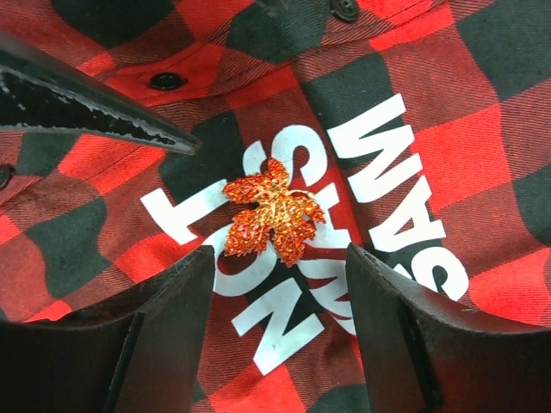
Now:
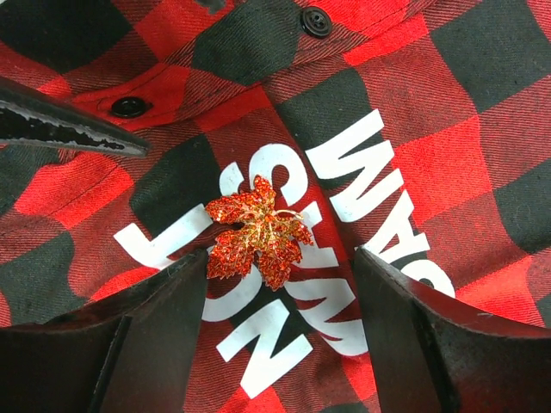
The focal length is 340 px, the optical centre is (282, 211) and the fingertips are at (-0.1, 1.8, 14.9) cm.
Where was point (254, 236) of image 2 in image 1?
[269, 215]
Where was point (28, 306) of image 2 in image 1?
[62, 263]
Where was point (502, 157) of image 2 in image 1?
[522, 147]
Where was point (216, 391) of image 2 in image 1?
[229, 362]
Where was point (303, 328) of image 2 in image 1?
[314, 307]
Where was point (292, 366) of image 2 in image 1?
[303, 345]
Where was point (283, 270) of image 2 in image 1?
[297, 247]
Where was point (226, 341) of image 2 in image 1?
[241, 316]
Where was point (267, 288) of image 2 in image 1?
[282, 264]
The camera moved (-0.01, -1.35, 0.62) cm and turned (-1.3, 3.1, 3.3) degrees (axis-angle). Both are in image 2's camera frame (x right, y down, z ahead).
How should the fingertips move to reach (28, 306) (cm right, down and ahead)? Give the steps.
Match in image 1: (62, 263)
Lens distortion: small
Without the rotation = (62, 263) rotated by (1.3, -3.1, -3.3) degrees = (39, 270)
Parallax in y = 270 - 306 = -36 px
Pixels from centre = 270 - 211 = 59 px
Depth = (focal length * move down - pixels from centre * move ahead) / parallax = (340 * (-1.35) - 59 * 0.62) / (-36) = (-459 - 36.58) / (-36) = -495.58 / (-36) = 13.8 cm
Right of the camera ≈ -10.5 cm
Down from the camera ≈ 3.9 cm
From the fingertips = (right, down, depth) - fingertips = (-10.5, 3.9, 13.8) - (-0.1, 1.8, 14.9) = (-10.4, 2.1, -1.1) cm
Is that point where the fingertips would close? no
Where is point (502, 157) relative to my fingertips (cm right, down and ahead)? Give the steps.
Match in image 1: (522, 147)
Lens distortion: small
Without the rotation = (522, 147) rotated by (1.3, -3.1, -3.3) degrees = (492, 129)
Parallax in y = 129 - 157 = -28 px
Pixels from centre = 129 - 211 = -82 px
Depth = (focal length * move down - pixels from centre * move ahead) / parallax = (340 * (-1.35) - (-82) * 0.62) / (-28) = (-459 - (-50.84)) / (-28) = -408.16 / (-28) = 14.6 cm
Right of the camera ≈ 9.6 cm
Down from the camera ≈ -2.4 cm
From the fingertips = (right, down, depth) - fingertips = (9.6, -2.4, 14.6) - (-0.1, 1.8, 14.9) = (9.7, -4.2, -0.3) cm
Is that point where the fingertips would close? no
